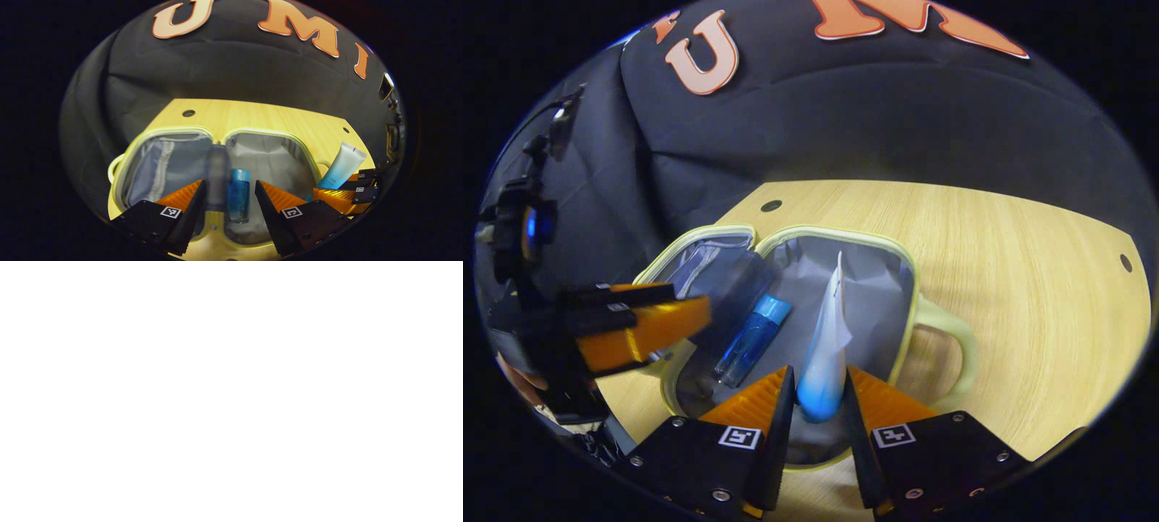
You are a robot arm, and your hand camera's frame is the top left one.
Say how far the wooden table seen at (x=253, y=116) is from the point at (x=192, y=150).
(1) 22.7 inches
(2) 12.6 inches
(2) 12.6 inches
Say how far the point at (x=159, y=142) is from the point at (x=187, y=56).
(1) 5.4 inches
(2) 24.9 inches
(3) 15.0 inches
(4) 9.0 inches
(3) 15.0 inches
Say how far the point at (x=194, y=111) is from the point at (x=269, y=149).
(1) 31.8 inches
(2) 14.4 inches
(3) 21.4 inches
(4) 47.4 inches
(2) 14.4 inches
Say how far the point at (x=141, y=81) is from the point at (x=244, y=147).
(1) 44.9 inches
(2) 24.3 inches
(3) 13.2 inches
(2) 24.3 inches
depth of the point at (x=187, y=56)
(1) 26.9 inches
(2) 6.8 inches
(3) 13.5 inches
(4) 3.4 inches
(3) 13.5 inches
Tell me the depth offset from the point at (x=244, y=147) to the wooden table seen at (x=253, y=116).
(1) 5.9 inches
(2) 8.6 inches
(1) 5.9 inches
What's the distance to the point at (x=192, y=150) from the camera position?
(1) 10.7 inches
(2) 20.1 inches
(3) 5.7 inches
(4) 3.0 inches
(1) 10.7 inches
